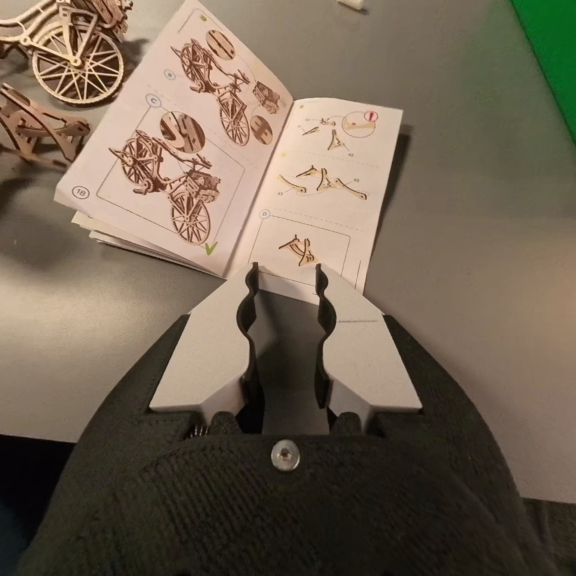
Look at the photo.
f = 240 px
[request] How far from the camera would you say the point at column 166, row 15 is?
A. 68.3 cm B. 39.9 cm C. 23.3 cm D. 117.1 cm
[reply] C
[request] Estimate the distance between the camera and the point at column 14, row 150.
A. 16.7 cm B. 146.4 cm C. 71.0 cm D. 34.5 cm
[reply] A
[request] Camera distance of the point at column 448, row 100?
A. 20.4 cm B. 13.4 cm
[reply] A
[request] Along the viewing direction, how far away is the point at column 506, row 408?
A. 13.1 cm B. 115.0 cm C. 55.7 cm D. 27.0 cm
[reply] A
